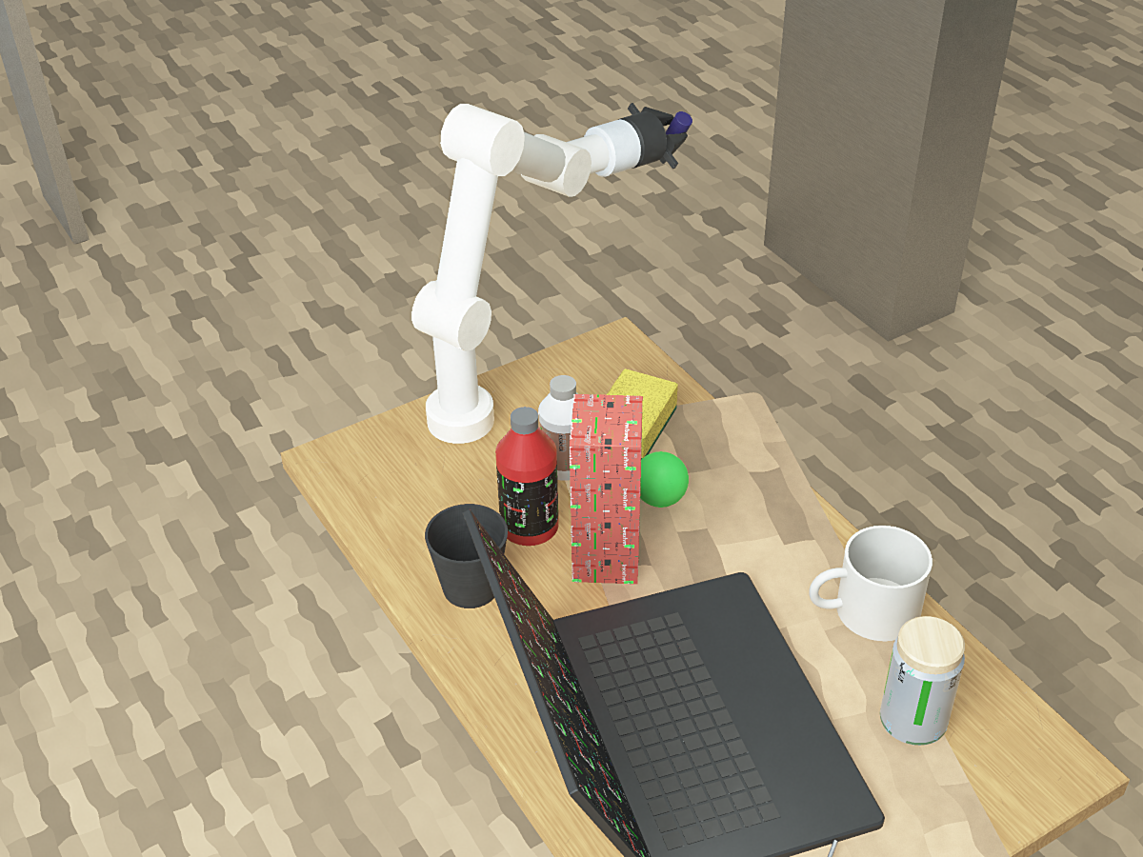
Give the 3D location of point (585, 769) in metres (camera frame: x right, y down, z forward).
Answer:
(0.012, 0.288, 1.217)

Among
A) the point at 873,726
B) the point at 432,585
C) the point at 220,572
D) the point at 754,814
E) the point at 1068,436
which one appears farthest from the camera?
the point at 1068,436

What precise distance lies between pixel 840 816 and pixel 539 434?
0.498m

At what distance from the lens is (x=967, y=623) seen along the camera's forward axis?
246.7cm

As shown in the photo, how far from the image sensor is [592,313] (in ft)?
10.297

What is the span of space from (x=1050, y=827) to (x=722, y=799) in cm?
30.4

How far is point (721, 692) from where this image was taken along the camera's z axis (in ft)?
4.733

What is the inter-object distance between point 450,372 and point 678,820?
608mm

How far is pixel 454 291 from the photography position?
162.7 centimetres

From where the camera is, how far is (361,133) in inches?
146.85

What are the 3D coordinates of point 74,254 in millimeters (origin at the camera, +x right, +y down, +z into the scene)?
(-1149, -402, 3336)

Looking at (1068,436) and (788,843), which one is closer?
(788,843)

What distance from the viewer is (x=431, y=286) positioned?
1.655 meters

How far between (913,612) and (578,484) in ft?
1.219

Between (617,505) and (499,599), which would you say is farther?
(617,505)

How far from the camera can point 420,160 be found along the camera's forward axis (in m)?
3.627

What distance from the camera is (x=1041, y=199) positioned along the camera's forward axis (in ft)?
11.331
